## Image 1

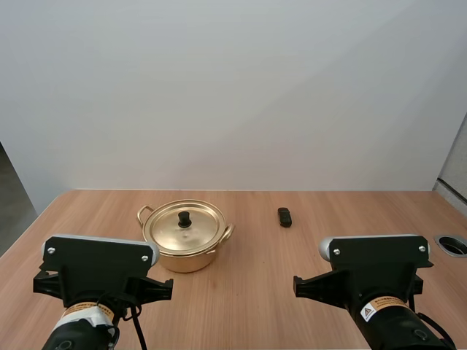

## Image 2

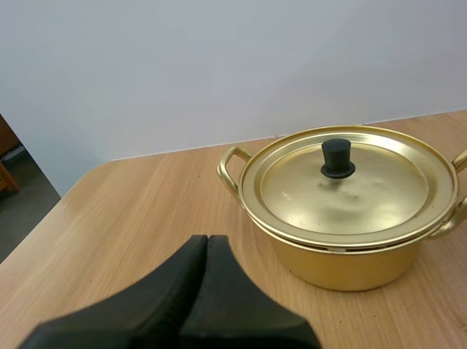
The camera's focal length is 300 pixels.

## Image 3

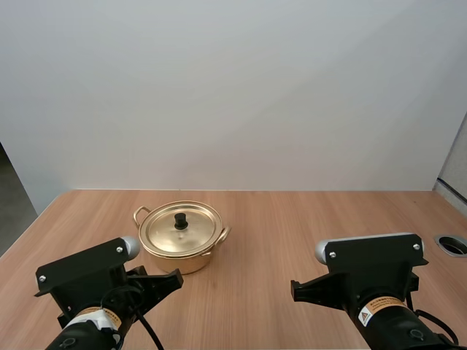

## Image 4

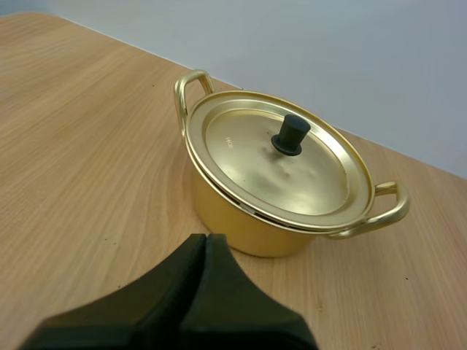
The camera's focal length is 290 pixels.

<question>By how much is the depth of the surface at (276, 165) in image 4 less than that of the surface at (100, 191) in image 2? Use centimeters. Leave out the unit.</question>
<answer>23.6</answer>
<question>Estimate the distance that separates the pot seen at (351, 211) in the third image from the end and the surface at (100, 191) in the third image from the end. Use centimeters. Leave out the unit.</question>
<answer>37.7</answer>
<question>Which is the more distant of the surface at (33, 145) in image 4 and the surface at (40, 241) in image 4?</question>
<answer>surface at (33, 145) in image 4</answer>
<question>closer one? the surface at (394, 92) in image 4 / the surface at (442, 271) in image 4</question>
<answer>surface at (442, 271) in image 4</answer>
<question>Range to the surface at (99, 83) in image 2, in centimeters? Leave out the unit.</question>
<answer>46.0</answer>
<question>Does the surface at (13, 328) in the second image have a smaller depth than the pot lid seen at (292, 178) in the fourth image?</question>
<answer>No</answer>
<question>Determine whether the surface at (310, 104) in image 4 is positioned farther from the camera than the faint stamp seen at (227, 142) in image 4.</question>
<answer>Yes</answer>
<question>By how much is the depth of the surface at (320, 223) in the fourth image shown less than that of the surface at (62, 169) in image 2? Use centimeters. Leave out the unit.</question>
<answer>37.3</answer>
